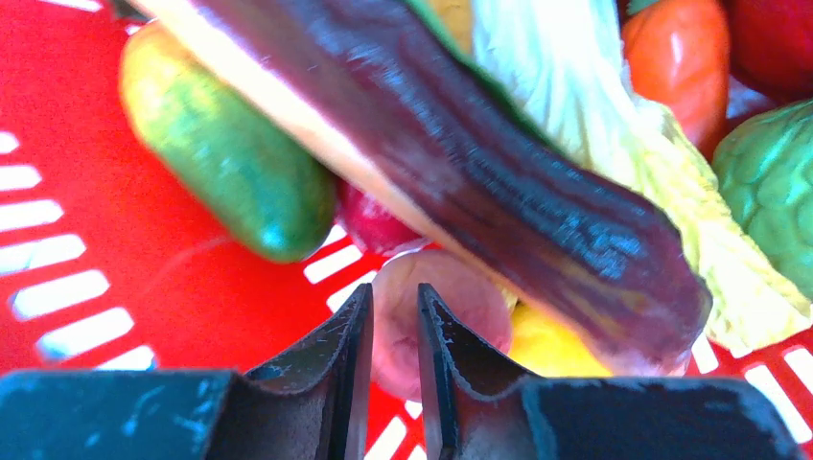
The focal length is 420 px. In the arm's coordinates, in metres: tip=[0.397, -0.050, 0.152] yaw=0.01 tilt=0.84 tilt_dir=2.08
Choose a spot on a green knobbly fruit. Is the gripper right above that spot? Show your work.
Green knobbly fruit: at (763, 155)
Where the gripper would land: (412, 281)
Error right in the picture ≈ 0.112 m
Error up in the picture ≈ 0.049 m
Picture right, in the arm's axes = (cos(yaw), sin(yaw)) = (cos(0.01), sin(0.01)) = (1.000, 0.010)
Picture up, in the arm's axes = (-sin(yaw), cos(yaw)) = (-0.010, 1.000)
Move = error right × picture right + error up × picture up = 0.112 × (1.000, 0.010) + 0.049 × (-0.010, 1.000) = (0.112, 0.050) m
Goal = tip + move = (0.397, -0.050) + (0.112, 0.050) = (0.509, 0.000) m
Length of the move = √(0.112² + 0.050²) = 0.123 m
Lined up (within 0.02 m)? 0.123 ≥ 0.02, so no
